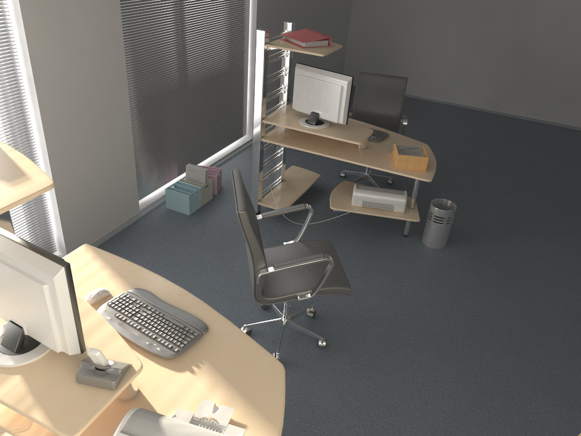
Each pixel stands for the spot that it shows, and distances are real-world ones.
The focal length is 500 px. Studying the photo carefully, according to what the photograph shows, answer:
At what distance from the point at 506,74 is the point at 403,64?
4.95 ft

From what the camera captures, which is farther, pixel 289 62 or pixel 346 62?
pixel 346 62

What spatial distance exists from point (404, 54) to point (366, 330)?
5.67 metres

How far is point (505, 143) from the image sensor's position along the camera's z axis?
649 cm

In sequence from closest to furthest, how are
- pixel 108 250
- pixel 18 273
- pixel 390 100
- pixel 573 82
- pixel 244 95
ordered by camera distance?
pixel 18 273, pixel 108 250, pixel 390 100, pixel 244 95, pixel 573 82

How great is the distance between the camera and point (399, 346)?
320 cm

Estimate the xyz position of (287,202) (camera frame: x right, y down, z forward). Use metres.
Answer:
(-0.03, -0.14, 4.43)

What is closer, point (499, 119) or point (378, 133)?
point (378, 133)

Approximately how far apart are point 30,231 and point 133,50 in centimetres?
153

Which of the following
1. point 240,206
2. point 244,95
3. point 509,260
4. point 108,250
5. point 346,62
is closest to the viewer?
point 240,206

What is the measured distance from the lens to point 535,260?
164 inches

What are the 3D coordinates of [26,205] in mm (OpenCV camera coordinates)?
(-1729, -80, 3294)

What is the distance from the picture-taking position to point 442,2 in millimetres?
7217

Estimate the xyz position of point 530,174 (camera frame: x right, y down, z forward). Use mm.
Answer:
(2714, -490, 5682)

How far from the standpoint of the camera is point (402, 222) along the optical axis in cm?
455

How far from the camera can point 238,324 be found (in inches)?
128

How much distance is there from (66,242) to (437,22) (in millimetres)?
6109

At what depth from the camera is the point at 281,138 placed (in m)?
4.12

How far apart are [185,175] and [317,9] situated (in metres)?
3.18

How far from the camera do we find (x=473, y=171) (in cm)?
565

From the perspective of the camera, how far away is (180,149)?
473 centimetres

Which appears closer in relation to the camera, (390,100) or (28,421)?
(28,421)

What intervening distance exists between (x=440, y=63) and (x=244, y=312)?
18.9 ft
